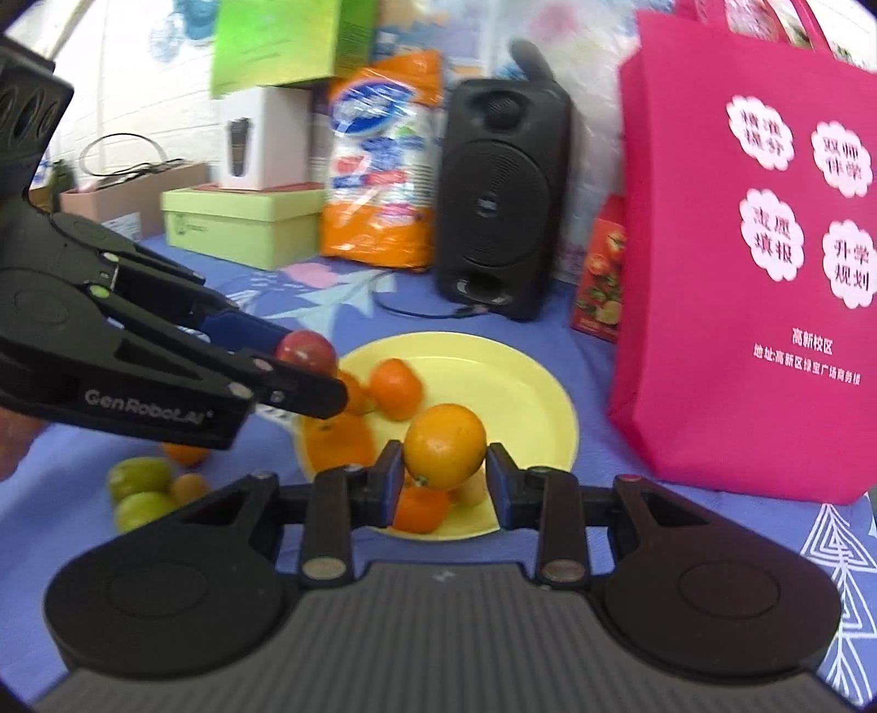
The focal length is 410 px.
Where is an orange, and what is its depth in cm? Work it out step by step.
Location: (445, 439)
Edges: (431, 487), (458, 405)
Apparent size = √((458 - 431)² + (487 - 405)²) = 86 px
True size ≈ 2.9 cm
Depth = focal length × true size / apparent size = 410 × 2.9 / 86 = 13.8 cm
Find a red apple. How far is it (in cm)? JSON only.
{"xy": [308, 350], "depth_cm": 16.2}
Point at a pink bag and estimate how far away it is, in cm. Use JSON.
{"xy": [744, 384], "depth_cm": 21.6}
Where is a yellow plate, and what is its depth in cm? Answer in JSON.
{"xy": [522, 405], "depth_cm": 29.7}
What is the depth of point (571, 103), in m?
0.297
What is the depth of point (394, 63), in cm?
41.9
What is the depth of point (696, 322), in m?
0.223
